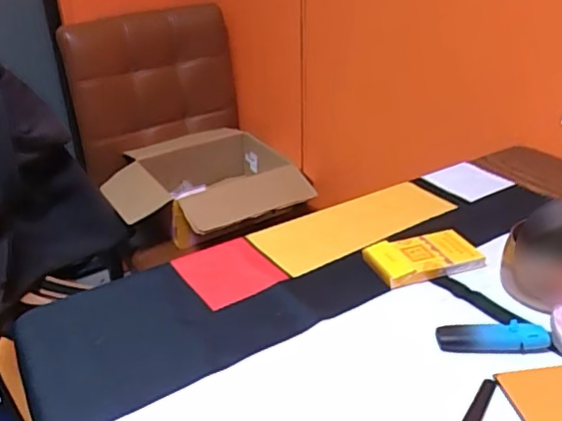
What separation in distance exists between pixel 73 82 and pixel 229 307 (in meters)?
0.933

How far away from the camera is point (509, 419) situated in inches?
15.82

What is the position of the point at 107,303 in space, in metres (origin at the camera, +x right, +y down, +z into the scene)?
(-0.165, 0.089, 0.530)

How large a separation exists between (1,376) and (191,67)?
3.376 ft

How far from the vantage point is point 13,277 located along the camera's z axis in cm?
102.2

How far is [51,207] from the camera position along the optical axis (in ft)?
3.383

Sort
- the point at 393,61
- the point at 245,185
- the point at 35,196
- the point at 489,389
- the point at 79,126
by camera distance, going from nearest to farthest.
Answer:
the point at 489,389 → the point at 35,196 → the point at 245,185 → the point at 79,126 → the point at 393,61

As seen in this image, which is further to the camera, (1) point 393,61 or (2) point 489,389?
(1) point 393,61

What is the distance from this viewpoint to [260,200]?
42.50 inches

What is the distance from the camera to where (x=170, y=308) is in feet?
1.707

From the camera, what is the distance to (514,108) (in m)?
1.812

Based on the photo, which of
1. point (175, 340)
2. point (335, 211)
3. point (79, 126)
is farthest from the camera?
point (79, 126)

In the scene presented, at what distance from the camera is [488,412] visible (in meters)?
0.406

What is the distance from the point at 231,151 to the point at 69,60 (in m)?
0.421

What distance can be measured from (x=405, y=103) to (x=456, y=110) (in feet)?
0.527

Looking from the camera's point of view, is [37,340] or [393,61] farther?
[393,61]

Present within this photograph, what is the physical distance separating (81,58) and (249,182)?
0.491m

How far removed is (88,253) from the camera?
1085 mm

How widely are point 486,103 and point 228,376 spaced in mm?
1594

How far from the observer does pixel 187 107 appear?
4.646 feet

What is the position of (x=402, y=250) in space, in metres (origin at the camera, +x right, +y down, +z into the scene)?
(0.121, 0.040, 0.573)

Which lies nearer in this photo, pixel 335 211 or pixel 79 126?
pixel 335 211

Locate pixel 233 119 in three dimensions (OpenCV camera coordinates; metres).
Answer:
(-0.124, -0.235, 1.455)
